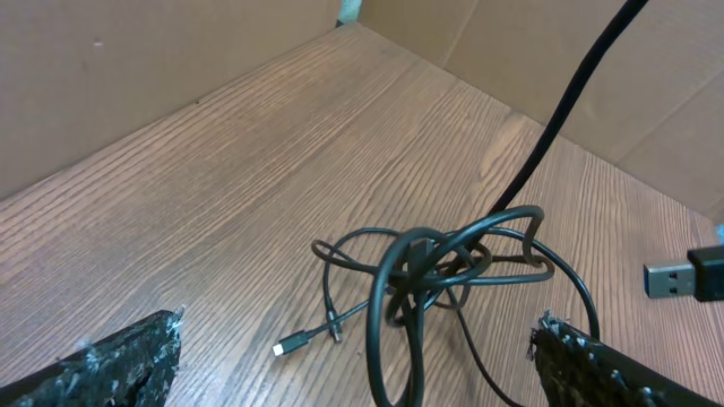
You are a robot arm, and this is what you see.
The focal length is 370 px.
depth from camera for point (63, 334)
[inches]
Roughly 11.0in.
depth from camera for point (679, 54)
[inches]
Roughly 22.1in.
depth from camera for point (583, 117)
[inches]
Roughly 26.6in.
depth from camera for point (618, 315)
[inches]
Roughly 18.0in.
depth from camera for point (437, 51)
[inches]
Roughly 28.9in.
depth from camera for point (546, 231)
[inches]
Roughly 20.5in.
